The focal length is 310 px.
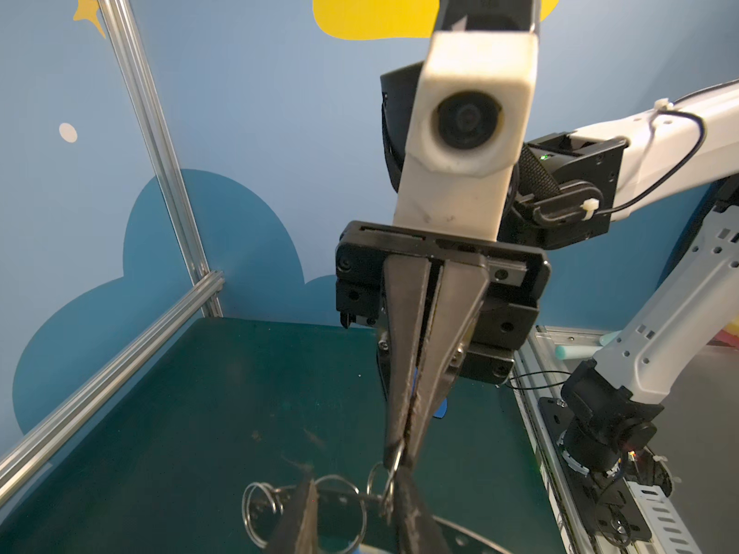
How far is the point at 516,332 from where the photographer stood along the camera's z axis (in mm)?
144

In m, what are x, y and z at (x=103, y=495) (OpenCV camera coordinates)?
(-0.372, 0.283, 0.388)

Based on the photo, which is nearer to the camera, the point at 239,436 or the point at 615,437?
the point at 615,437

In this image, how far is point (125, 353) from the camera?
50.6 centimetres

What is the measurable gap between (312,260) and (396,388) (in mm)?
602

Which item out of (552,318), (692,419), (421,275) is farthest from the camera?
(552,318)

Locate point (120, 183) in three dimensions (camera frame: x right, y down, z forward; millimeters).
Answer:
(-439, -151, 539)

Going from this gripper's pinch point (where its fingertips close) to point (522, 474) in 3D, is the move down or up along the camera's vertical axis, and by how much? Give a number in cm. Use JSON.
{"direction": "down", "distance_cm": 20.5}

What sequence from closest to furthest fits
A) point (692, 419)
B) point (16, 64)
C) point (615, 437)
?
1. point (615, 437)
2. point (16, 64)
3. point (692, 419)

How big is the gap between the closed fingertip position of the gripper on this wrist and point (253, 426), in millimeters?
473

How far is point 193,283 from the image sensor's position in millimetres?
721

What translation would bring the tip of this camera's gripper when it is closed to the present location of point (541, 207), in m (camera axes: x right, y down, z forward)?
(0.119, -0.101, 0.129)

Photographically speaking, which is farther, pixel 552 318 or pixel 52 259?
pixel 552 318

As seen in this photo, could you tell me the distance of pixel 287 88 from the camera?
1.843 ft

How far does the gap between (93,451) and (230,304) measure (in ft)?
1.26

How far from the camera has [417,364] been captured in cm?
12.8

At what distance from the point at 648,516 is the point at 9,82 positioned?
95.6cm

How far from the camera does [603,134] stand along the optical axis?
25.4 centimetres

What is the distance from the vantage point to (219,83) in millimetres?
567

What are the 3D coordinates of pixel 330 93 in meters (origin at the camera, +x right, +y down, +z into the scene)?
(-0.070, -0.288, 0.559)

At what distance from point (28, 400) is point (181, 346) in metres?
0.27

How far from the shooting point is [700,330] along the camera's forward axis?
32.7 centimetres

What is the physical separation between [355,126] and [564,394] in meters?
0.51

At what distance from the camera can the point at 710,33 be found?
0.48 meters

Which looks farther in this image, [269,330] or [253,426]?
[269,330]

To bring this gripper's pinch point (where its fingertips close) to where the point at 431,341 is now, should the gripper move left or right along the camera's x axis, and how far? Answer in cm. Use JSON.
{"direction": "right", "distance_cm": 3.1}

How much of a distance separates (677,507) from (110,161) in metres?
0.97
